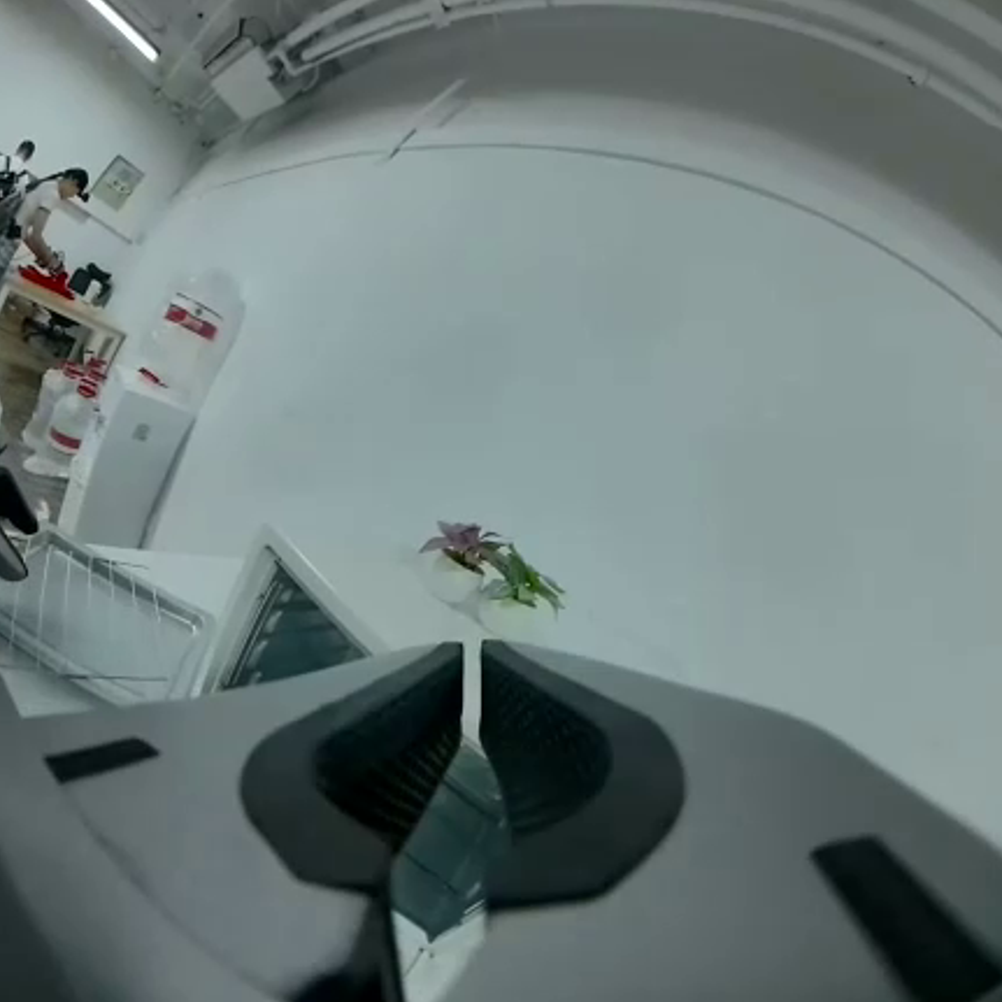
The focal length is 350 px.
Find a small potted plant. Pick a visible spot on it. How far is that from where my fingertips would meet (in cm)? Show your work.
Where the fingertips would meet: pixel (445, 631), depth ≈ 10.7 cm
Small potted plant: pixel (461, 549), depth ≈ 33.2 cm
Forward = object depth - fingertip depth = 33.2 - 10.7 = 22.5 cm
Right of the fingertips ≈ 0.2 cm
Down from the fingertips ≈ 2.8 cm
Distance = sqrt(forward^2 + right^2 + down^2) = sqrt(22.5^2 + 0.2^2 + 2.8^2) = 22.7 cm
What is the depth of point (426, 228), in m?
0.929
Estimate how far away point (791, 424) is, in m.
0.492
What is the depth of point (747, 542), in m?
0.480
